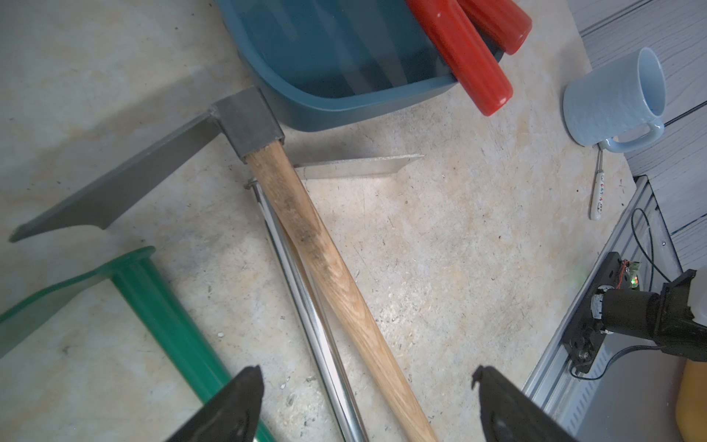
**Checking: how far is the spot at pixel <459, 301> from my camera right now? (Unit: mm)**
285 millimeters

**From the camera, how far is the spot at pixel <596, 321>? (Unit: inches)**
14.7 inches

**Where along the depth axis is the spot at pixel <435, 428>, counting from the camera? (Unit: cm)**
26.0 centimeters

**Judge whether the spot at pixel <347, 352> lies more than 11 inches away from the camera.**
No

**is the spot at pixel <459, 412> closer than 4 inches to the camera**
No

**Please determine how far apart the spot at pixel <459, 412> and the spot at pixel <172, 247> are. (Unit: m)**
0.317 meters

